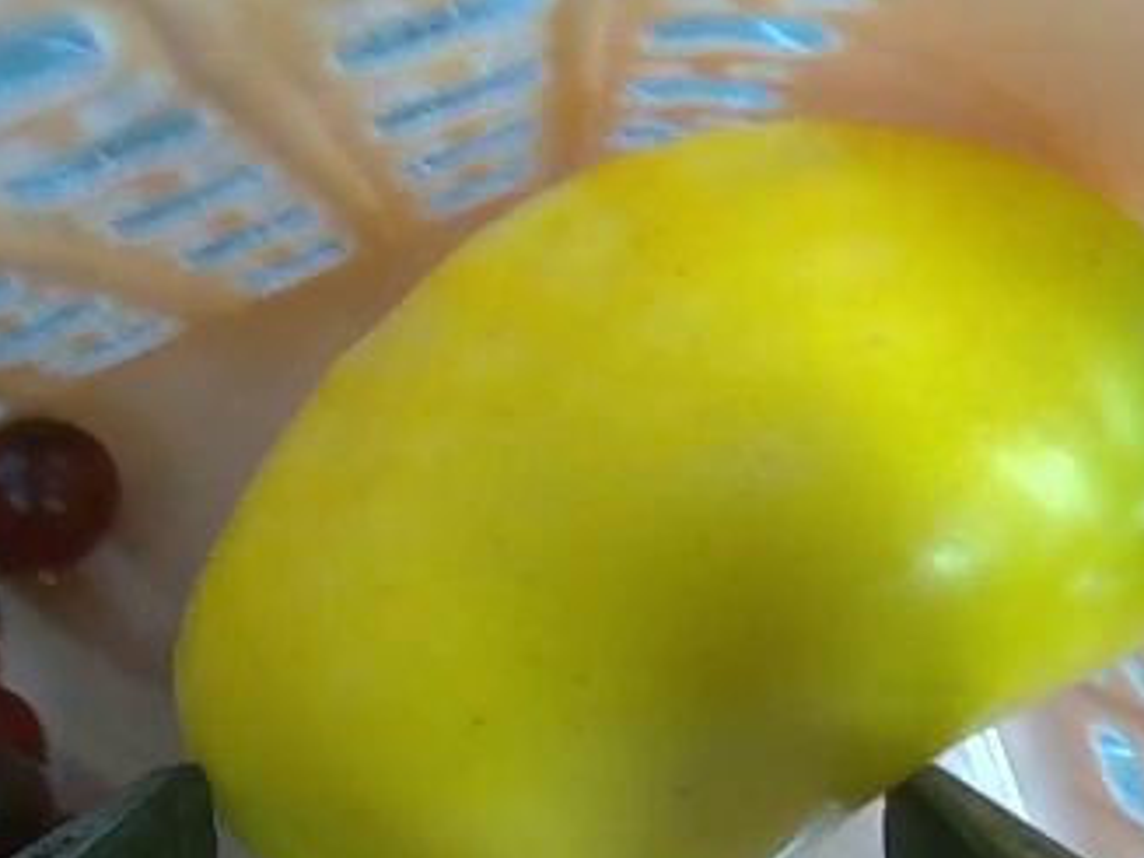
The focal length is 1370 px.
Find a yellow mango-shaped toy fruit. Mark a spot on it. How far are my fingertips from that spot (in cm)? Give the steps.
Where the fingertips would meet: pixel (541, 787), depth ~ 14.9 cm
Yellow mango-shaped toy fruit: pixel (795, 446), depth ~ 10.5 cm
Ahead = object depth - fingertip depth = 10.5 - 14.9 = -4.4 cm
Right of the fingertips ~ 2.0 cm
Down from the fingertips ~ -3.2 cm
Straight-line distance = sqrt(ahead**2 + right**2 + down**2) = sqrt((-4.4)**2 + 2.0**2 + (-3.2)**2) = 5.8 cm
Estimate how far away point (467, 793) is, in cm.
12.0
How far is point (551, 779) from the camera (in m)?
0.118
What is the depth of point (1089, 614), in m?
0.111
